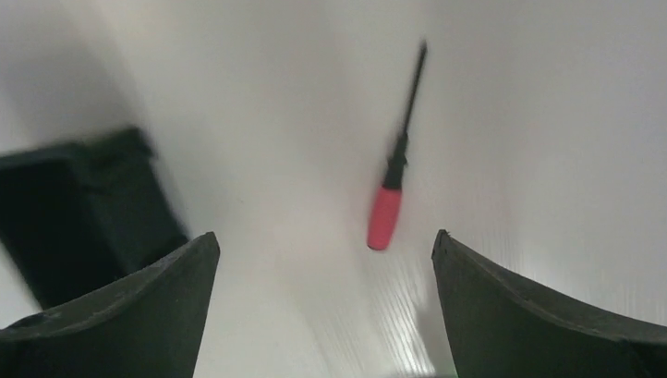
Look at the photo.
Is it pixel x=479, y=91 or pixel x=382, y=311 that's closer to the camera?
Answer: pixel x=479, y=91
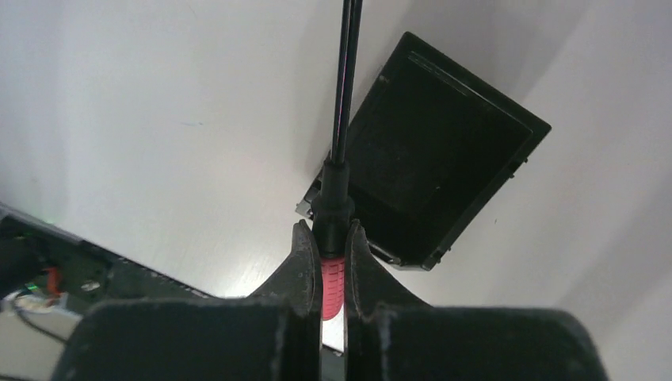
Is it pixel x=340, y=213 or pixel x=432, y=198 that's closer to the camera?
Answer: pixel x=340, y=213
